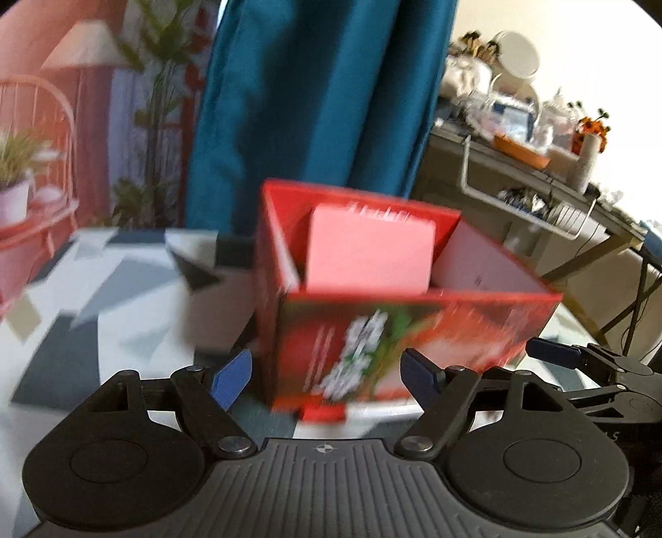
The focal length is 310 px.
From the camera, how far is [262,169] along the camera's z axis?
17.59 inches

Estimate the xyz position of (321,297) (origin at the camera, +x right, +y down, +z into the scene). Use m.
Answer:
(-0.002, 0.011, 0.187)

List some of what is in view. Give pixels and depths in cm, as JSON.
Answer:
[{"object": "pink card", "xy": [368, 253], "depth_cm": 39.9}, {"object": "patterned table", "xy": [62, 315], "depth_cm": 25.9}, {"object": "red box", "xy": [397, 323], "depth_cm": 21.4}]

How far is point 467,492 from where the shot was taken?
43 millimetres

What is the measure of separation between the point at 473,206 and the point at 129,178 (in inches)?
47.67

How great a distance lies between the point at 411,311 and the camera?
211 millimetres

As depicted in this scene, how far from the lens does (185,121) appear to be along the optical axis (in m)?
0.856

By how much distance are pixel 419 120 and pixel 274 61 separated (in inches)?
10.61

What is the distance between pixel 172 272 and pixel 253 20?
353 mm

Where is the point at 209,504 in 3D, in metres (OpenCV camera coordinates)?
(-0.020, 0.039, 0.041)

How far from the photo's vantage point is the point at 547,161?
50.9 centimetres

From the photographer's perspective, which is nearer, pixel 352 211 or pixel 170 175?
pixel 352 211

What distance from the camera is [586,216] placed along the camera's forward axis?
0.501 metres

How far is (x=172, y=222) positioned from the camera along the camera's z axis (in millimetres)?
997

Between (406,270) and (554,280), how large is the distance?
847 mm

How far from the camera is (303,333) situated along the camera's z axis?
20.0cm

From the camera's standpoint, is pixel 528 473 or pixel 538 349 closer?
pixel 528 473

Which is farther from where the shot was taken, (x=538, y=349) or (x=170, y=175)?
(x=170, y=175)
